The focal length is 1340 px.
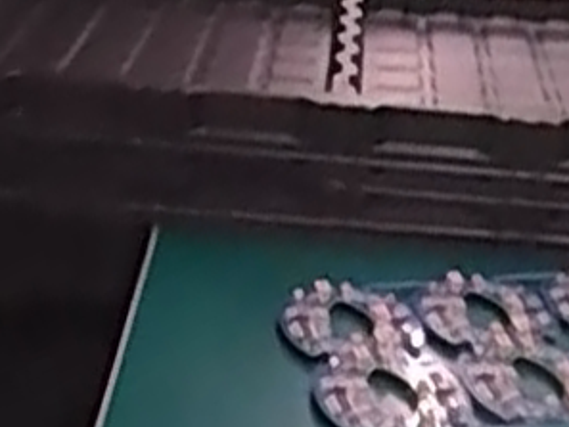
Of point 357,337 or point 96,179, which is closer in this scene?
point 357,337

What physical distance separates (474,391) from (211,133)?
225 millimetres

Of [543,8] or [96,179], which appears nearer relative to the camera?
[96,179]

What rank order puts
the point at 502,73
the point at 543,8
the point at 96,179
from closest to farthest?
the point at 96,179, the point at 502,73, the point at 543,8

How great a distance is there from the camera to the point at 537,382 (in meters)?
0.618

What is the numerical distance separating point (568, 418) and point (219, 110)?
0.262 meters

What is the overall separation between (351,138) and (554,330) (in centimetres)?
15.4

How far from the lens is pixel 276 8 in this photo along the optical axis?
0.976m

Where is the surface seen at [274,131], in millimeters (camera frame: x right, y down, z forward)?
(-5, -43, 716)

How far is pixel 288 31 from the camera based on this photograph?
94.1 centimetres

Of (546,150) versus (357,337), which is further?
(546,150)

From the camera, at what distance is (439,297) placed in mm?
676

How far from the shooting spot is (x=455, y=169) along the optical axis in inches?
28.88

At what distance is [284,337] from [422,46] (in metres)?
0.366

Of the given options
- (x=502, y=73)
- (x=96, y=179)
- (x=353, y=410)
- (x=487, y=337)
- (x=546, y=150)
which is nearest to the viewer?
(x=353, y=410)

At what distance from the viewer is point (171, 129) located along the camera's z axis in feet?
2.464

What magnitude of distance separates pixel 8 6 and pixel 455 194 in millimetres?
407

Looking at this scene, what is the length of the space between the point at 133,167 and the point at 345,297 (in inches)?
7.68

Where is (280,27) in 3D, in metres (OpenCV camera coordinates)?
(-0.003, -0.129, 0.948)

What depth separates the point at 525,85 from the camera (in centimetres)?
89.4

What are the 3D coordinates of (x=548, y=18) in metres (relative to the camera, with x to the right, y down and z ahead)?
(0.198, -0.146, 1.018)

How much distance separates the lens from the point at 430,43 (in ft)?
3.125

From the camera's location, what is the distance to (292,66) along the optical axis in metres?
0.865
